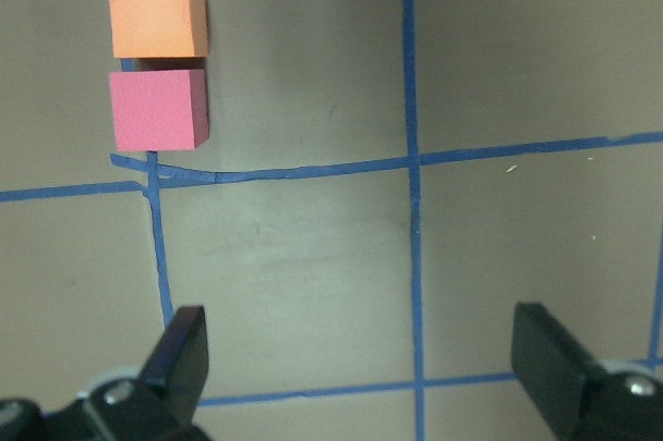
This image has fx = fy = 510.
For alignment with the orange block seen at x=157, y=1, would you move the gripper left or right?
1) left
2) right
1
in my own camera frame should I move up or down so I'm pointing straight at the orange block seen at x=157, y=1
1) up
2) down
1
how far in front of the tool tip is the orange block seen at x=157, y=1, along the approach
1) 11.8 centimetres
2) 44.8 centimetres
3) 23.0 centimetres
3
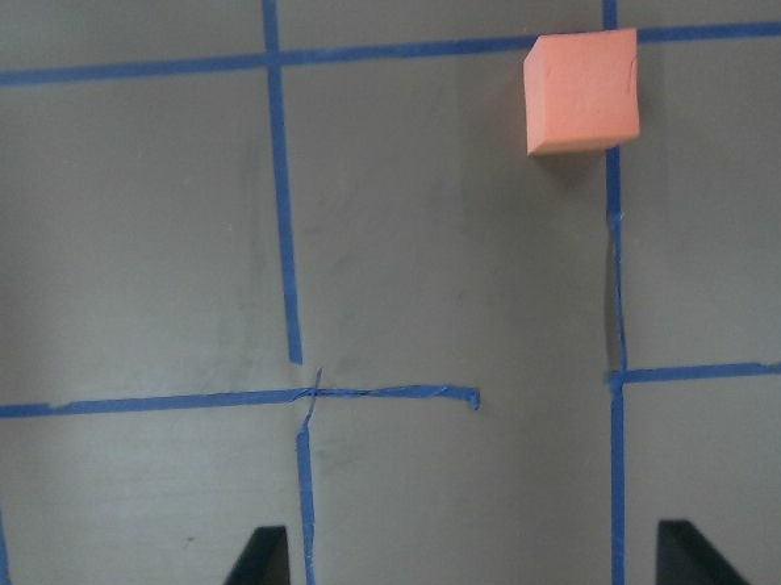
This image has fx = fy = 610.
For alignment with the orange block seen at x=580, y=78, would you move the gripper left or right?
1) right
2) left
1
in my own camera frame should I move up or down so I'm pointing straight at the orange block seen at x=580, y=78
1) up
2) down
1
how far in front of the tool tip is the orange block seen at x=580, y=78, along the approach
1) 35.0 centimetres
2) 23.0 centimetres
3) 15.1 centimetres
2
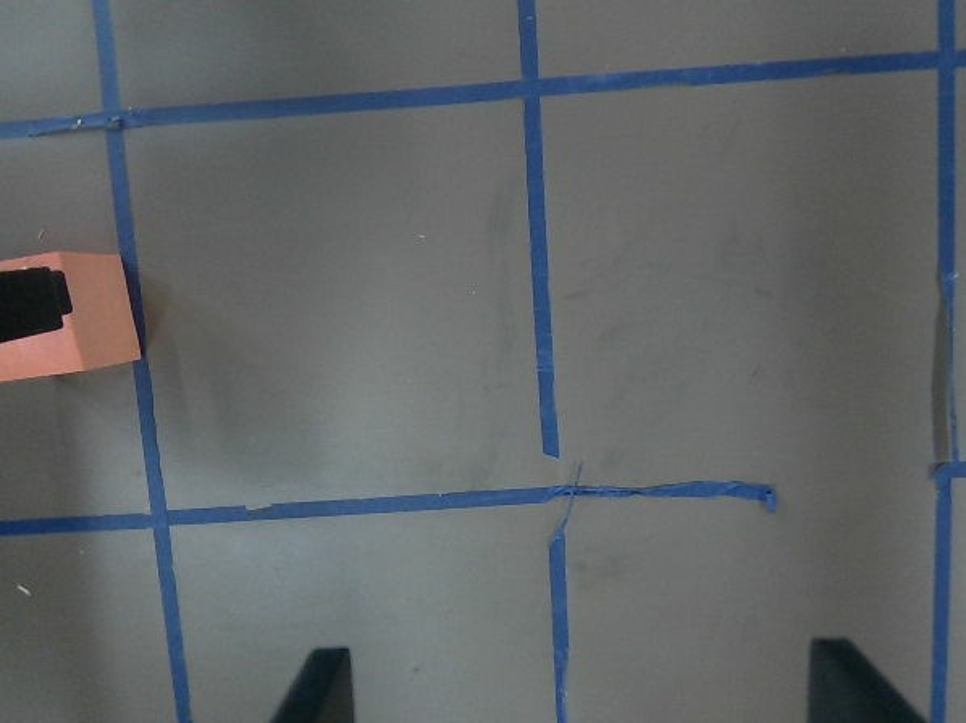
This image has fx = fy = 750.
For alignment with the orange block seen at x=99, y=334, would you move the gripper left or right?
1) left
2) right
1
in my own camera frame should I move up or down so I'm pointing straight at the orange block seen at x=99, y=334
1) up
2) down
1
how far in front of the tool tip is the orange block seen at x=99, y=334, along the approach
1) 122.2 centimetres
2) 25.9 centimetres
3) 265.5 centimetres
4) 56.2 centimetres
2
